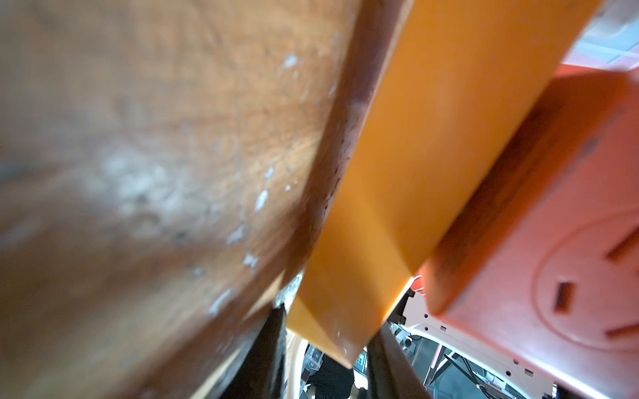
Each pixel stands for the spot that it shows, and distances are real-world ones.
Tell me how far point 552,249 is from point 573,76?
0.137 feet

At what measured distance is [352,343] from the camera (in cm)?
8.7

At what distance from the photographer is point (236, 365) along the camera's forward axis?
0.280 ft

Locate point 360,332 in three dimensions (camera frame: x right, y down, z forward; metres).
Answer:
(0.014, 0.048, 0.082)

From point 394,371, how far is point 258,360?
0.040 m

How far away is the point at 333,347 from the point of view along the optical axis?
0.301 ft

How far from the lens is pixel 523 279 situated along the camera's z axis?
2.16 inches

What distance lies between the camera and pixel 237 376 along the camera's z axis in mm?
63

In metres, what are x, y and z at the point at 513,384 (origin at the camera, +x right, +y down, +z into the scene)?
(0.266, 0.251, 0.312)

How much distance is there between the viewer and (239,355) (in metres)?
0.085

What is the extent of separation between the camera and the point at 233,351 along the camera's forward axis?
0.265 ft

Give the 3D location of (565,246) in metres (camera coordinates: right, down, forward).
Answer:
(0.056, 0.012, 0.051)

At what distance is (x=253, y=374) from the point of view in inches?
2.48

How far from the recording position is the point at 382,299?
0.261 ft
